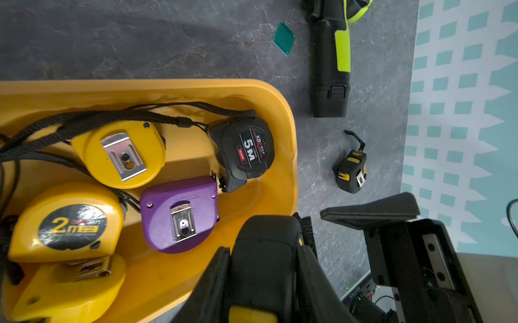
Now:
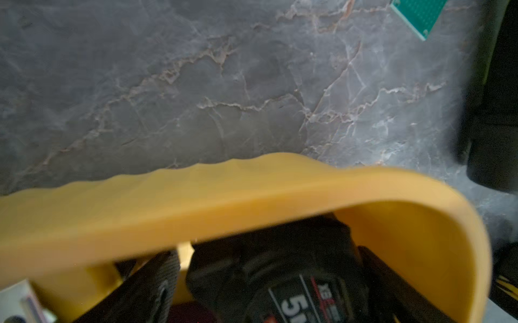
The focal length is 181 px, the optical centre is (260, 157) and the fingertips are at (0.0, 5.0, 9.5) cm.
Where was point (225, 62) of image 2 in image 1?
[206, 57]
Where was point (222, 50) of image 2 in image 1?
[204, 51]
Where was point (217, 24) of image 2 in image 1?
[202, 40]
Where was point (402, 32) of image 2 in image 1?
[278, 52]
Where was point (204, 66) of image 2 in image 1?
[197, 58]
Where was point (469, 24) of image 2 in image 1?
[304, 52]
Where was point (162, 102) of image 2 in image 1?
[178, 71]
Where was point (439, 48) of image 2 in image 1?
[294, 60]
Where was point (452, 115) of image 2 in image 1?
[305, 91]
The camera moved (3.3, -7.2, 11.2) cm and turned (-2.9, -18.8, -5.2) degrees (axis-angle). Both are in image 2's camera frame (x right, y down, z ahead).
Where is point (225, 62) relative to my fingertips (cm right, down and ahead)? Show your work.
Match in image 1: (206, 57)
Lens distortion: small
Corrected for the turn = (206, 57) rotated by (2.9, 18.8, 5.2) degrees = (276, 47)
Disparity in x = 276 − 225 = 51 px
Pixels from centre = 276 − 260 = 16 px
Depth = (focal length × move right − pixels from centre × move ahead) ÷ disparity = (181 × 3.3 − 16 × 11.2) ÷ 51 = (597.3 − 179.2) ÷ 51 = 418.1 ÷ 51 = 8.2 cm
Right of the camera ≈ -1.6 cm
Down from the camera ≈ -4.0 cm
Offset = (right, down, depth) − fingertips = (-1.6, -4.0, 8.2) − (0.0, 5.0, 9.5) = (-1.6, -9.0, -1.3) cm
Would closing now pinch that exact spot? no
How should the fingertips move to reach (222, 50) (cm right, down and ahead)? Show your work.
Match in image 1: (204, 51)
Lens distortion: small
Corrected for the turn = (204, 51) rotated by (2.9, 18.8, 5.2) degrees = (274, 41)
Disparity in x = 274 − 222 = 52 px
Pixels from centre = 274 − 260 = 14 px
Depth = (focal length × move right − pixels from centre × move ahead) ÷ disparity = (181 × 3.3 − 14 × 11.2) ÷ 52 = (597.3 − 156.8) ÷ 52 = 440.5 ÷ 52 = 8.5 cm
Right of the camera ≈ -1.8 cm
Down from the camera ≈ -4.7 cm
Offset = (right, down, depth) − fingertips = (-1.8, -4.7, 8.5) − (0.0, 5.0, 9.5) = (-1.8, -9.7, -1.0) cm
Would closing now pinch that exact spot? no
